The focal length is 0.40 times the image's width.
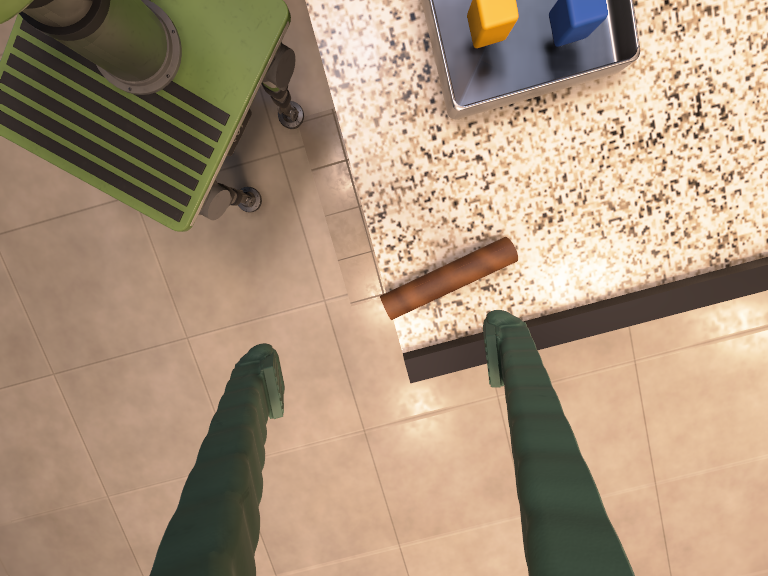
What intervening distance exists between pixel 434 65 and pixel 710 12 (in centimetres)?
30.6

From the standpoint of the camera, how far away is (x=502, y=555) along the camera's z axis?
59.35 inches

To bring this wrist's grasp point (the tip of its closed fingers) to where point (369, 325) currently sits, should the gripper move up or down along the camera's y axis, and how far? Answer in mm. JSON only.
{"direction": "down", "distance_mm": 110}

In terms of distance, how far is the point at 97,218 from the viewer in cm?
127.7

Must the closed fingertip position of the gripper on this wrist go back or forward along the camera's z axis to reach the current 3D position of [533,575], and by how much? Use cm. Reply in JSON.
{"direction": "back", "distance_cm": 16.7}

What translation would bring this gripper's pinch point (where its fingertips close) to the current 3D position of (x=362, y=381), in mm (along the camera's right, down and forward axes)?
(-91, 354, 1152)

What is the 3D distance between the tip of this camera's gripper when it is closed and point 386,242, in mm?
187

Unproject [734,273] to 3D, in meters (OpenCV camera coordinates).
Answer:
(0.401, -0.017, 0.369)

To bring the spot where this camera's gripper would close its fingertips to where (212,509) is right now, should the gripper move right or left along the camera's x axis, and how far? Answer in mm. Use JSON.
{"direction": "left", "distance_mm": 45}

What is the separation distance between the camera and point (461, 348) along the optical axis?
38.0 centimetres

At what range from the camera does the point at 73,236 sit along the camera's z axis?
4.221 ft

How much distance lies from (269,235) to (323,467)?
103.9 cm

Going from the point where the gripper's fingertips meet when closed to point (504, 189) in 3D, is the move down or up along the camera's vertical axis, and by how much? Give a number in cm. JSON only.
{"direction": "up", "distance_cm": 16.2}

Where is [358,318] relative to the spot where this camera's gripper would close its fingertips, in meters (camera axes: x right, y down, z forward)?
(-0.105, 0.080, 1.112)

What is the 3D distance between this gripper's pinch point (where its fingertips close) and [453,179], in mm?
242

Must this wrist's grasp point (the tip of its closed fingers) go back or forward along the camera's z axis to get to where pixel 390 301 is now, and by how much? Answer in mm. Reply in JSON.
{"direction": "forward", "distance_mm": 137}

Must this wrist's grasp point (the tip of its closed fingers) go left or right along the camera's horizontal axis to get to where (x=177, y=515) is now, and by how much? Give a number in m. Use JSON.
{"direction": "left", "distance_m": 0.054}

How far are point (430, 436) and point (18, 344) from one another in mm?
1785

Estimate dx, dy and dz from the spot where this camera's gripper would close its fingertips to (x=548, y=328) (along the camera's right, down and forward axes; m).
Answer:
(0.193, 0.001, 0.148)

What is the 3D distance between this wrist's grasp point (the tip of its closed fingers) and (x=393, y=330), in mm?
1129
